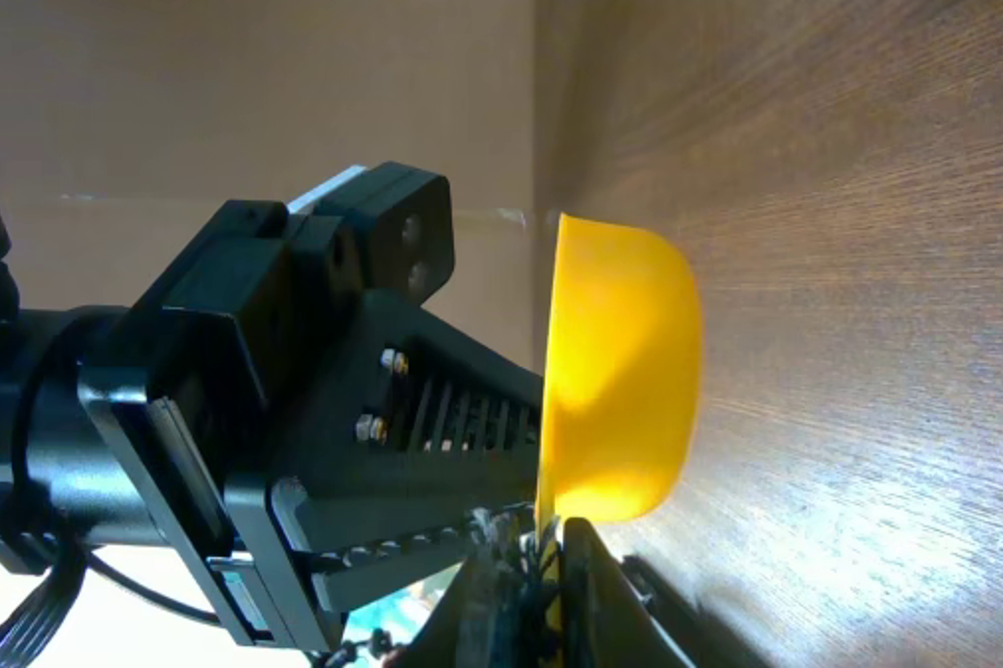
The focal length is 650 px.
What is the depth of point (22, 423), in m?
0.13
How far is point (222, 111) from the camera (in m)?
0.80
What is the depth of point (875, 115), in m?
0.27
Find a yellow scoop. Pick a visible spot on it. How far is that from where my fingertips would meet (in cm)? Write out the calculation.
Where the fingertips would meet: at (544, 546), depth ≈ 9.5 cm
Yellow scoop: at (623, 339), depth ≈ 11.5 cm
Forward = object depth - fingertip depth = 11.5 - 9.5 = 2.0 cm
Right of the fingertips ≈ 1.4 cm
Down from the fingertips ≈ -3.0 cm
Total distance = √(forward² + right² + down²) = √(2.0² + 1.4² + (-3.0)²) = 3.9 cm
